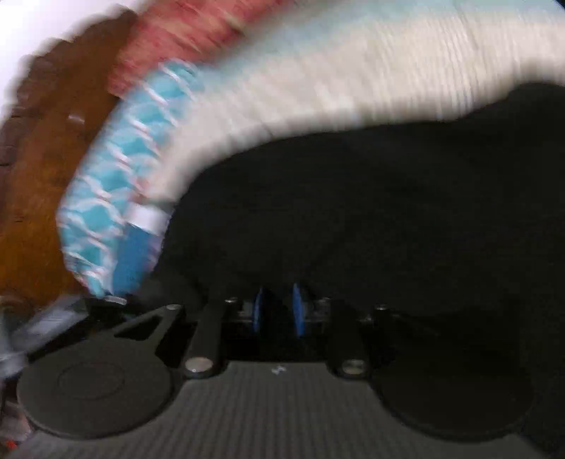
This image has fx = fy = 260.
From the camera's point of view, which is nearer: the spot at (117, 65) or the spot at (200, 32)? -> The spot at (200, 32)
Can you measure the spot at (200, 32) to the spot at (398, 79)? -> 0.602 m
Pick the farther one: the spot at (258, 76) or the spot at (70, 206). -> The spot at (70, 206)
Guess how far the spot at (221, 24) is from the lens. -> 0.484 m
